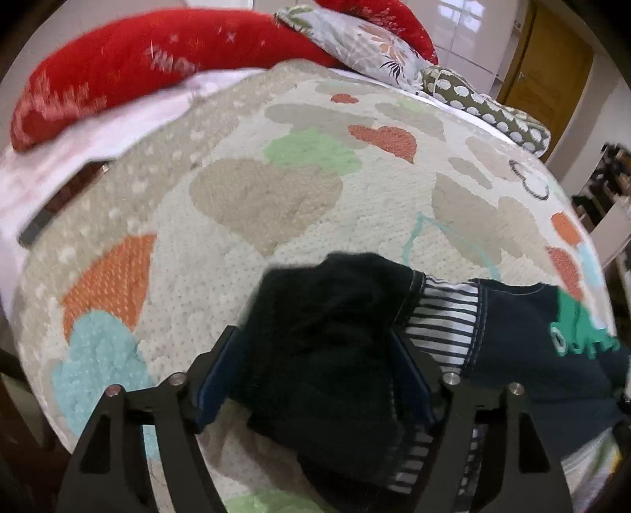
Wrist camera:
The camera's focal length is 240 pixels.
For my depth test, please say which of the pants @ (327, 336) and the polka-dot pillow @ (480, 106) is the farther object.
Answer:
polka-dot pillow
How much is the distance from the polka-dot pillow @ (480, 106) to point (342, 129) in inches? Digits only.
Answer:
20.2
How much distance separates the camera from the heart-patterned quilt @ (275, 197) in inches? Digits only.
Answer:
7.2
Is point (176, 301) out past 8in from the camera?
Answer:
No.
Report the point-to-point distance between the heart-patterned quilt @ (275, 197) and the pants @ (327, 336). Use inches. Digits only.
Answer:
4.6
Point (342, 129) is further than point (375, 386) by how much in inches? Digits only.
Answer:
6.5
